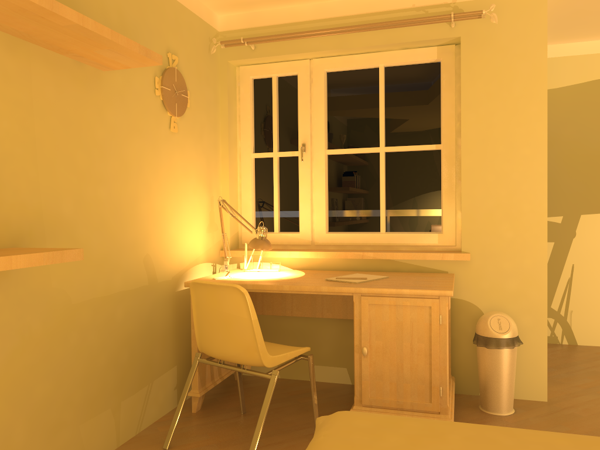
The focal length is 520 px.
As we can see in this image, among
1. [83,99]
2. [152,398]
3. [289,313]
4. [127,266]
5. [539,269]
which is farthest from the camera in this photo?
[289,313]

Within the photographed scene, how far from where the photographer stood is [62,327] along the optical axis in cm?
210

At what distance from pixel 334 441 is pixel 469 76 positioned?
2.30 m

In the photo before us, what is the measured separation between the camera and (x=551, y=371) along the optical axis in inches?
137

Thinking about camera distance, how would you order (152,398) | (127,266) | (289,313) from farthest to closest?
(289,313) > (152,398) > (127,266)

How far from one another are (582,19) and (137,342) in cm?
356

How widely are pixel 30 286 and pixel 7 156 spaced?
49 centimetres

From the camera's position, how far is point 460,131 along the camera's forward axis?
10.4ft

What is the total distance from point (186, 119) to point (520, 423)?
2450 mm

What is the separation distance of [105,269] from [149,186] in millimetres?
530

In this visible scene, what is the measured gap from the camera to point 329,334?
3305 mm

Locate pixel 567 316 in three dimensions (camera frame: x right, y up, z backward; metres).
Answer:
(2.15, -0.74, -4.17)

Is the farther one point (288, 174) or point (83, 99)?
point (288, 174)

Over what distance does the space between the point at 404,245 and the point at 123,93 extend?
1.86 m

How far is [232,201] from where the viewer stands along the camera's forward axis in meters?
3.53

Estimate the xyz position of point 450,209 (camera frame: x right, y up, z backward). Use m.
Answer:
(0.93, 0.10, -3.19)

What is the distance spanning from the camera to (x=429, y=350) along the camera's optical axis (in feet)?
8.06

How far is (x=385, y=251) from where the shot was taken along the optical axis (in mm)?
3210

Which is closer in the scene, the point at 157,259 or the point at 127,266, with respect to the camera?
the point at 127,266

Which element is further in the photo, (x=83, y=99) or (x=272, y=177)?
(x=272, y=177)

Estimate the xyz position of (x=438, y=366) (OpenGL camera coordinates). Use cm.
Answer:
(65, -66, -244)

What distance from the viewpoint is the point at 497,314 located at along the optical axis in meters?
2.79

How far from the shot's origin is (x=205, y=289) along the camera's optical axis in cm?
234
